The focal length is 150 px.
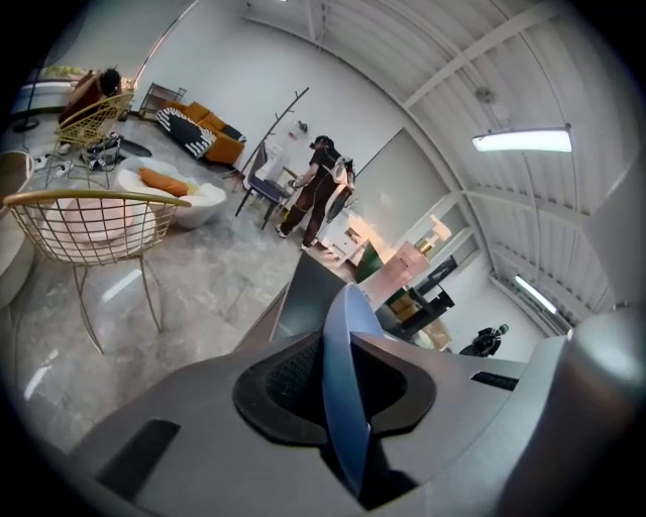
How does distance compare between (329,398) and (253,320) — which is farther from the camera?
(253,320)

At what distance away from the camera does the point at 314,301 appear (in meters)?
0.254

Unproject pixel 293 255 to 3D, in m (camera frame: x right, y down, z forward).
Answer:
(-0.417, -0.016, 1.813)

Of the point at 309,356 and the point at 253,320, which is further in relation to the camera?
the point at 253,320

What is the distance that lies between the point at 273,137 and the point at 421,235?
323.1 centimetres

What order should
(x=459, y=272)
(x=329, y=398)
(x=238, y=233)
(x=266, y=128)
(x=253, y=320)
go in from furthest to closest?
1. (x=459, y=272)
2. (x=266, y=128)
3. (x=238, y=233)
4. (x=253, y=320)
5. (x=329, y=398)

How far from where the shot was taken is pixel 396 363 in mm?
68

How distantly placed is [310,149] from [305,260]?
2543 millimetres

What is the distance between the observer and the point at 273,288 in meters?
1.233

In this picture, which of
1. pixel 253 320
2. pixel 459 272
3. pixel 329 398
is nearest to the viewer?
pixel 329 398

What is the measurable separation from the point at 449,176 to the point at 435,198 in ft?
1.784

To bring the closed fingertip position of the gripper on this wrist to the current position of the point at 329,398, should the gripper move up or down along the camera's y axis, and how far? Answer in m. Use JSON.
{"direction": "down", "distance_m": 0.032}

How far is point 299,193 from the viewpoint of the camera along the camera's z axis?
246.5cm

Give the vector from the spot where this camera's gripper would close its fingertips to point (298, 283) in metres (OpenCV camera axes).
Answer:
(-0.059, -0.008, 0.150)

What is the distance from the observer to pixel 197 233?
1015 mm

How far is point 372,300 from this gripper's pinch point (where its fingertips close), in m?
0.228

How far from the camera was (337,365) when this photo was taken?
80mm

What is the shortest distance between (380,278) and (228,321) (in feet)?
2.970

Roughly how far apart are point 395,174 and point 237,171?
9.216 feet

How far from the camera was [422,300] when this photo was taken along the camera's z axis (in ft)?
1.178

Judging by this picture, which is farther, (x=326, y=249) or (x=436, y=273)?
(x=436, y=273)

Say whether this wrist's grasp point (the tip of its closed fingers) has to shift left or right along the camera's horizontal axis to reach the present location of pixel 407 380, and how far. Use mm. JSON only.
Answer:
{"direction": "right", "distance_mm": 32}

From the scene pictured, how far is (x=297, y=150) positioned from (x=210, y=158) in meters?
1.339

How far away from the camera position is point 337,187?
1618 mm

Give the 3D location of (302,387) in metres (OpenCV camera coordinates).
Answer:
(-0.016, 0.081, 0.078)

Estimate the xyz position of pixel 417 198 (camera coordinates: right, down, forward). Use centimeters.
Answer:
(173.9, -115.0, 263.6)

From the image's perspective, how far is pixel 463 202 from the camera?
2498 mm
